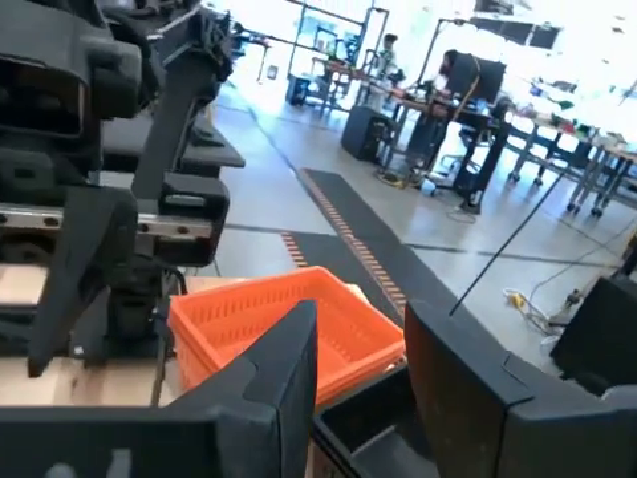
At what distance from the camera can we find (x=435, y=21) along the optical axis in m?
5.04

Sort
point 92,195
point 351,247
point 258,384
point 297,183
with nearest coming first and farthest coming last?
point 258,384 < point 92,195 < point 351,247 < point 297,183

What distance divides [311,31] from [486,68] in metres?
2.14

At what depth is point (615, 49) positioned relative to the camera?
14.497 ft

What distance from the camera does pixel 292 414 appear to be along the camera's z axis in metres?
0.07

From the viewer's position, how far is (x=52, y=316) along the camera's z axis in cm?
15.9

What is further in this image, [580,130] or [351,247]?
[580,130]

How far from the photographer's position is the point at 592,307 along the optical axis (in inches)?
83.99

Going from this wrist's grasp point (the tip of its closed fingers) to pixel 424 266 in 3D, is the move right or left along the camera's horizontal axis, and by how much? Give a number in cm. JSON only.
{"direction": "right", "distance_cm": 71.9}

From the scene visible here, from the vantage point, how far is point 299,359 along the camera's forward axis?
0.07 metres

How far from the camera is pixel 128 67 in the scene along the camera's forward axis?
18.5 centimetres

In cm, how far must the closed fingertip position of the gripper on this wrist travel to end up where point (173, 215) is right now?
15.5

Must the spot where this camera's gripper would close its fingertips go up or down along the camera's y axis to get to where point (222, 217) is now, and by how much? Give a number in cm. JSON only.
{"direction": "up", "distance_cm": 3.1}

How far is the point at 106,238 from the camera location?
192 mm

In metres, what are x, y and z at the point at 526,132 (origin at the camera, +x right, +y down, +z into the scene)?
(2.485, -1.277, 5.061)

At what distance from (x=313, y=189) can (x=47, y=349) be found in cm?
355.3

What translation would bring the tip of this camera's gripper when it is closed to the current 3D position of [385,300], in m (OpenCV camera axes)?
(0.370, 0.332, 2.326)

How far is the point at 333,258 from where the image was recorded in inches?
106.08

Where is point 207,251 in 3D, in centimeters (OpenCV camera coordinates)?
(-6.4, 0.7, 24.8)

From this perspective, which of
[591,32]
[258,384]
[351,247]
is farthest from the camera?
[591,32]

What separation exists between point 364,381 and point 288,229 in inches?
102.70

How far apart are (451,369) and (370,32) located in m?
5.72

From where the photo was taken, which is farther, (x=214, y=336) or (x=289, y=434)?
(x=214, y=336)

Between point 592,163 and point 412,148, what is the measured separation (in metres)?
2.02

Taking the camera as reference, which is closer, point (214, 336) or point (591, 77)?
point (214, 336)

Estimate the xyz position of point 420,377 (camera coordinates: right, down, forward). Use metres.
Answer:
(0.022, 0.031, 0.094)

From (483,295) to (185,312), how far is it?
2824mm
